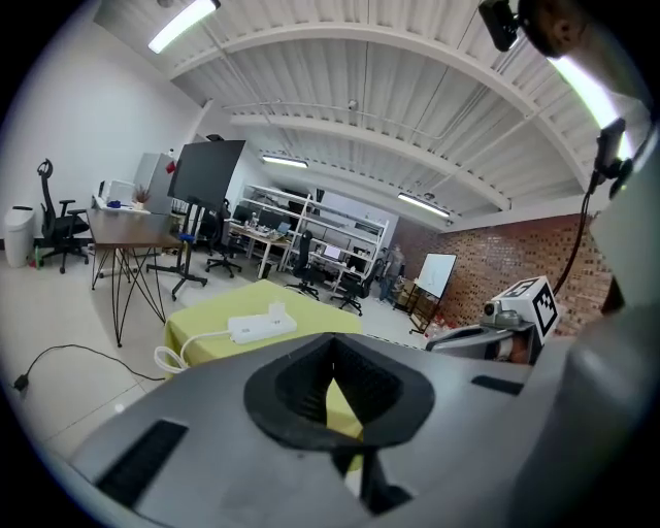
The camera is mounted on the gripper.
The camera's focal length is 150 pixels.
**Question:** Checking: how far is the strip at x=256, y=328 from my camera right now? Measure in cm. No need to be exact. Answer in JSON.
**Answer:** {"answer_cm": 41}

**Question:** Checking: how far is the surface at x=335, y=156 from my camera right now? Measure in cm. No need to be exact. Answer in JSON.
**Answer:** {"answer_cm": 303}

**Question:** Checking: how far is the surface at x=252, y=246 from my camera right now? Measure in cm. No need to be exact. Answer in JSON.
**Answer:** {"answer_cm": 358}

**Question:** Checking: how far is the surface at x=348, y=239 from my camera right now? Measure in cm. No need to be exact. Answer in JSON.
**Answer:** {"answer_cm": 501}

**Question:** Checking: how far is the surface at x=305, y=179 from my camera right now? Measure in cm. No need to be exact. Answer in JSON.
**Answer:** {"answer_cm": 394}

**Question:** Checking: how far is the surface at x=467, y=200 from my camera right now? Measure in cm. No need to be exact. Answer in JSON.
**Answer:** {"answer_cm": 248}

